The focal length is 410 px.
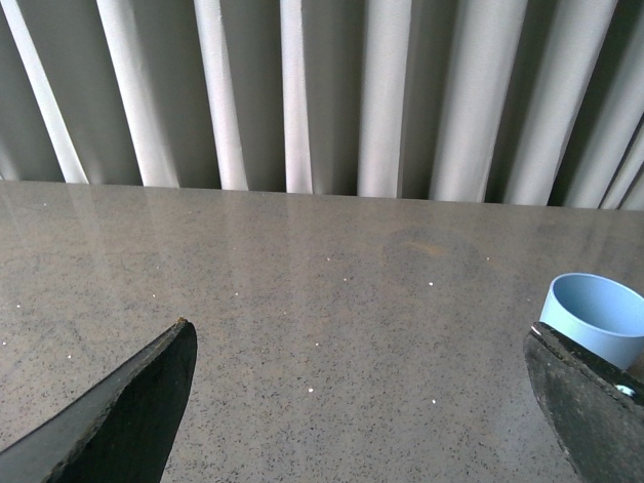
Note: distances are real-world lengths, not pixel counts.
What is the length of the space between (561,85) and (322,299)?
470 millimetres

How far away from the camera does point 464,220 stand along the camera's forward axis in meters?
0.679

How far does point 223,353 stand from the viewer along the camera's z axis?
16.21 inches

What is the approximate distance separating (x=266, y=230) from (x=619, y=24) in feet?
1.904

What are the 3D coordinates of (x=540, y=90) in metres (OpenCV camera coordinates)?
(0.332, -0.228, 0.620)

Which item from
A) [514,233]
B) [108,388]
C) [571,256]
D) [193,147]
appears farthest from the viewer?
[193,147]

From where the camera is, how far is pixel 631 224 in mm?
678

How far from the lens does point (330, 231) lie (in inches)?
25.19

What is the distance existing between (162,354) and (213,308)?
1.326ft

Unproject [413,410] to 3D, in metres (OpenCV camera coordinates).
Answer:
(0.081, 0.149, 0.357)

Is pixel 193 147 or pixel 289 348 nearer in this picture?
pixel 289 348

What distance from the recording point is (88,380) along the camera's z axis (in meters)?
0.379

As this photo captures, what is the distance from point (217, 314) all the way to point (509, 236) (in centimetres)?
45.3

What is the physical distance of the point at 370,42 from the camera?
0.592 m

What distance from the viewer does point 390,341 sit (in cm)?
42.9

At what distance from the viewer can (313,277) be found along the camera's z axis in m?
0.529

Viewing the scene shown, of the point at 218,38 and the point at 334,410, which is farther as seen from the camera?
the point at 218,38

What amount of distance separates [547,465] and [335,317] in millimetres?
235

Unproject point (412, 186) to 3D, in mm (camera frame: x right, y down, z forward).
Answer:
(163, -99, 736)

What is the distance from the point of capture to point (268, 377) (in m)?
0.386

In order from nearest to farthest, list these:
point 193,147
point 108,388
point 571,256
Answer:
1. point 108,388
2. point 571,256
3. point 193,147

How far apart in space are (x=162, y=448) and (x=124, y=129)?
2.537ft

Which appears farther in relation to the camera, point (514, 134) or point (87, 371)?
point (514, 134)
